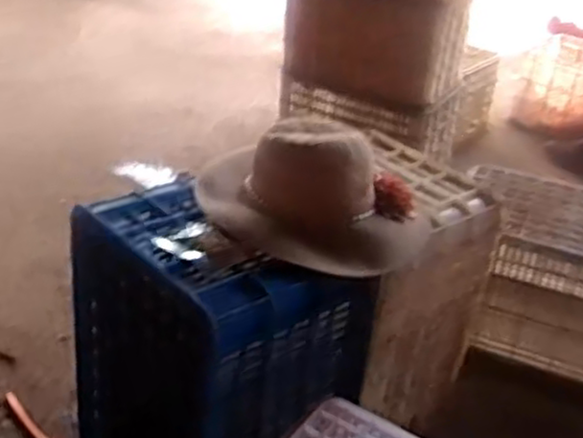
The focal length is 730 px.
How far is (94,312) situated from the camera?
1.064 metres

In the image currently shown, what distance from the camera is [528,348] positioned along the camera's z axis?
1.575 m

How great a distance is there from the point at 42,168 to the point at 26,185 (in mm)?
102

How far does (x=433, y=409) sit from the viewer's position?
4.402ft

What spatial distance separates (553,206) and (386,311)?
0.784m

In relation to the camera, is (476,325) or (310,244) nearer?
(310,244)

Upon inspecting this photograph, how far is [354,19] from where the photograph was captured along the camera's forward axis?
2.006 m

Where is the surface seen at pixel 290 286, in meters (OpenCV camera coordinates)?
(-0.002, 0.087, 0.951)

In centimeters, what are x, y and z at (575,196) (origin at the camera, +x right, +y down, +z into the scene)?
(65.9, -5.1, 169.3)

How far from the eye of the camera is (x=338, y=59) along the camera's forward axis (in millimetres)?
2082

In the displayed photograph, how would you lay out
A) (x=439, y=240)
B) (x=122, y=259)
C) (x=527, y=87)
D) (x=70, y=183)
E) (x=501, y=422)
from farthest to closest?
(x=527, y=87)
(x=70, y=183)
(x=501, y=422)
(x=439, y=240)
(x=122, y=259)

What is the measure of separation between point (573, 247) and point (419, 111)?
69.5cm

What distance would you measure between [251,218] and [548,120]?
201.4 centimetres

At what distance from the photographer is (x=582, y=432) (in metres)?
1.409

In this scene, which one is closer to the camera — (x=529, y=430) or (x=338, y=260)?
(x=338, y=260)

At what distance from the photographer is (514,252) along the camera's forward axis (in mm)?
1565

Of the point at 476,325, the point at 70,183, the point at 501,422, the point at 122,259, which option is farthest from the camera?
the point at 70,183

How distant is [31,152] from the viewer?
2.258 m

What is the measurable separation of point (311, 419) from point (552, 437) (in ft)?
2.029

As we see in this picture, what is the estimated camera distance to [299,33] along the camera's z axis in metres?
2.108

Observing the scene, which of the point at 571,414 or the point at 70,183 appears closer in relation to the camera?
the point at 571,414

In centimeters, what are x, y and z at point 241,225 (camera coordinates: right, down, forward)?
(-6.3, 0.8, 91.9)

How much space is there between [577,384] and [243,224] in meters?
0.951
